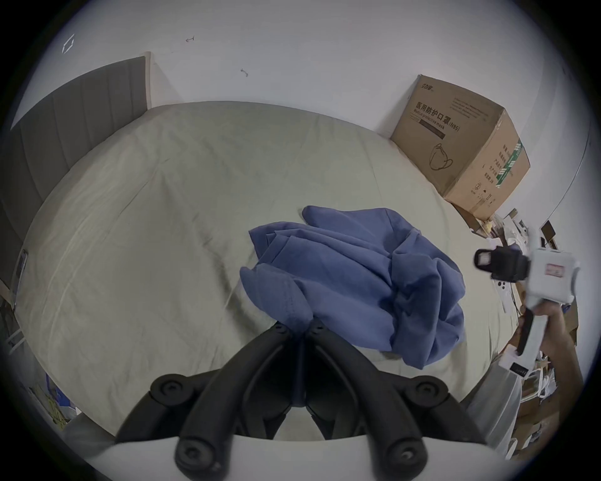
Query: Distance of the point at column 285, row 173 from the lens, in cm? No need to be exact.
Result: 35 cm
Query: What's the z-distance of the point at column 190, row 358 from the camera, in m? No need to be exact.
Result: 0.13 m
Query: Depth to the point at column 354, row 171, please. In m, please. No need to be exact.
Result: 0.43 m
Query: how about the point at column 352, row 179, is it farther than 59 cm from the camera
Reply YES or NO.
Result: NO
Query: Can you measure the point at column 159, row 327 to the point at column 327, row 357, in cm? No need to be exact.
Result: 18 cm
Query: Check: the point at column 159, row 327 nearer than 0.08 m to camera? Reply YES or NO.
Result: NO
